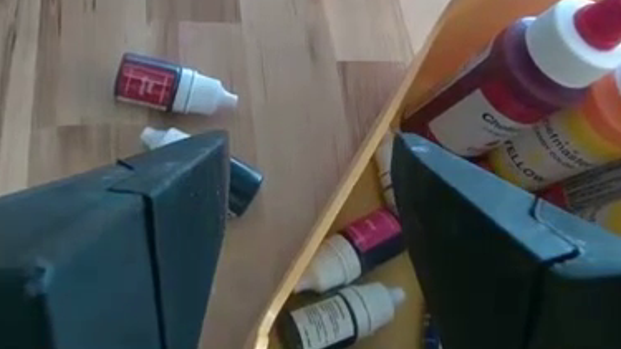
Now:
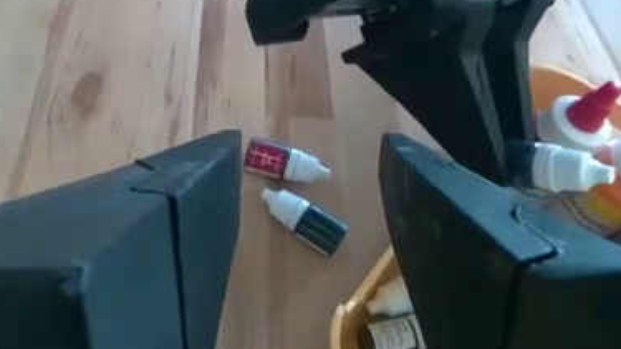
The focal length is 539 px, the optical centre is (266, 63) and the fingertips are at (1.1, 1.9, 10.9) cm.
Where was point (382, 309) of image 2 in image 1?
[308, 285]
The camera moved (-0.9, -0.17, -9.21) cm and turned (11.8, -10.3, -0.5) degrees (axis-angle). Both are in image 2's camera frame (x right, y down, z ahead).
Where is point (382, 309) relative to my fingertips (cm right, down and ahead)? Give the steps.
Match in image 1: (308, 285)
Lens distortion: small
Corrected for the turn = (308, 285) rotated by (-11.8, 10.3, 0.5) degrees = (417, 441)
Shift in y = 441 - 309 = 132 px
Pixels from centre = 441 - 63 = 378 px
Depth = (focal length * move down - pixels from centre * move ahead) / shift = (539 * (-0.17) - 378 * (-9.21)) / 132 = (-91.63 - (-3481.38)) / 132 = 3389.75 / 132 = 25.7 cm
Right of the camera = (x - centre x) * depth / focal length = (382 - 266) * 25.7 / 539 = 5.5 cm
Down from the camera = (y - centre y) * depth / focal length = (309 - 63) * 25.7 / 539 = 11.7 cm
From the fingertips = (right, down, depth) - fingertips = (5.5, 11.7, 25.7) - (1.1, 1.9, 10.9) = (4.4, 9.8, 14.8) cm
If I closed now, would that point be between the fingertips? no
